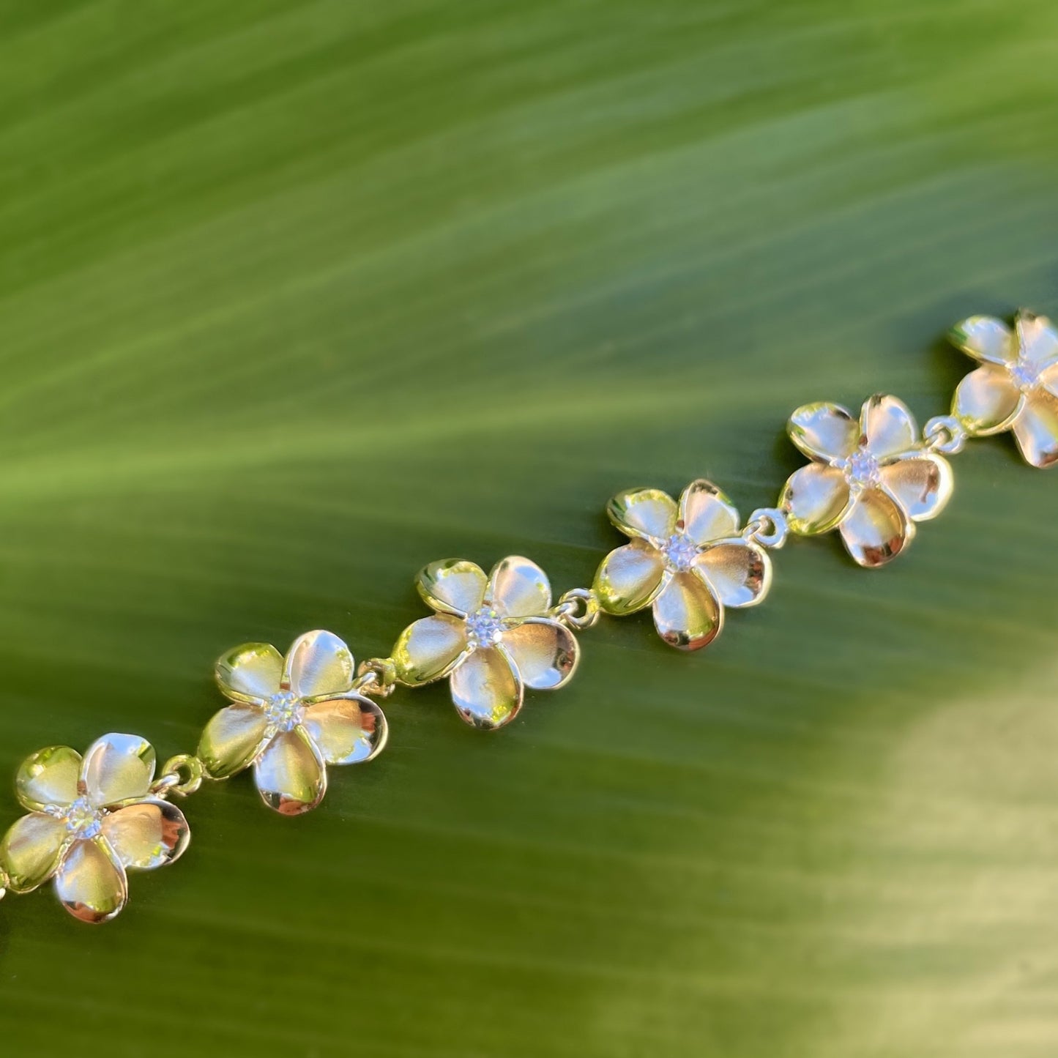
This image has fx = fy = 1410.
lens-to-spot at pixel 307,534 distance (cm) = 8.8
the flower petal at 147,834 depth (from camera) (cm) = 8.5
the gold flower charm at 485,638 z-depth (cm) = 8.9
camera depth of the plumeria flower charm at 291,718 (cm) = 8.7
